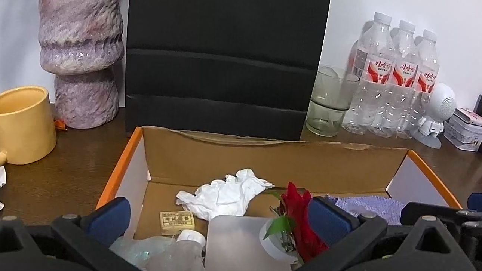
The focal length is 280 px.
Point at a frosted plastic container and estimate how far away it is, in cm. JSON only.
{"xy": [240, 245], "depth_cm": 19.2}
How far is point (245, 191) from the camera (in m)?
0.26
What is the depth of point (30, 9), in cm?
39.2
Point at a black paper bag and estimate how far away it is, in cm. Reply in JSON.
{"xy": [232, 30], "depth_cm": 32.7}
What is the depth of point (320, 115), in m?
0.44
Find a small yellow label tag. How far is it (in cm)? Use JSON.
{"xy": [177, 221], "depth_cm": 24.4}
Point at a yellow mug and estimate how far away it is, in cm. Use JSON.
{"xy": [17, 127], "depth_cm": 27.4}
